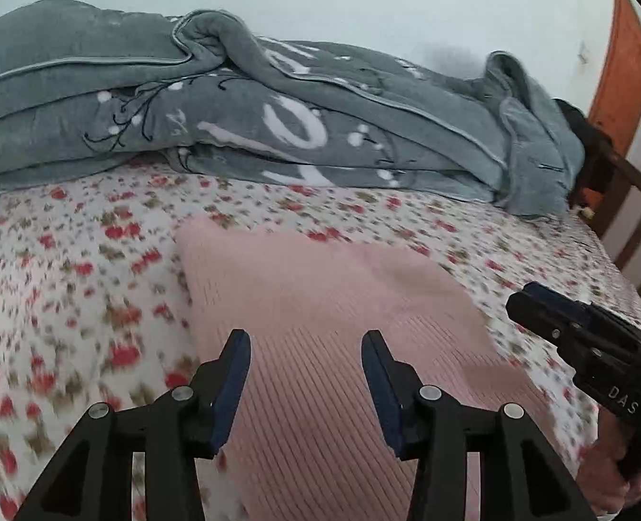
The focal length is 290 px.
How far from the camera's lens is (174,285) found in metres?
0.229

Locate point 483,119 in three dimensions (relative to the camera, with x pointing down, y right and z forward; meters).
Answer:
(-0.281, 0.329, 0.473)

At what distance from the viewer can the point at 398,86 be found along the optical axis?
1.438 feet

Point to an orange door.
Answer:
(621,65)

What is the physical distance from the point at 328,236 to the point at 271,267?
138 mm

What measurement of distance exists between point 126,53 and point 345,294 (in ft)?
1.342

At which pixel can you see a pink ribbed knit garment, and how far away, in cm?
(325, 327), 17.6 cm

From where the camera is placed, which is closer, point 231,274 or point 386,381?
point 386,381

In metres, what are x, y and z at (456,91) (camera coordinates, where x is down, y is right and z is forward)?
(-0.441, 0.364, 0.619)

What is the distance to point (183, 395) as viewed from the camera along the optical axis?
7.1cm

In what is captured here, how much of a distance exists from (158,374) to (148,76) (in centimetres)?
35.4

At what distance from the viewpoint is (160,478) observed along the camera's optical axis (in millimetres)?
43

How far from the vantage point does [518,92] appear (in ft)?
1.570

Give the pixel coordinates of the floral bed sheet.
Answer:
(49, 273)

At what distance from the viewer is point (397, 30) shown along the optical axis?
0.561 metres

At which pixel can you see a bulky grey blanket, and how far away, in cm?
(240, 122), 32.7 cm

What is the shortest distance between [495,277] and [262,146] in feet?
1.156

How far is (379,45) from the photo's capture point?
58.5 centimetres

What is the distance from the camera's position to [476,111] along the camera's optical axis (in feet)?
1.574

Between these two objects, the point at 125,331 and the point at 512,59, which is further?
the point at 512,59

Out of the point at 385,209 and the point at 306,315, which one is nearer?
the point at 306,315
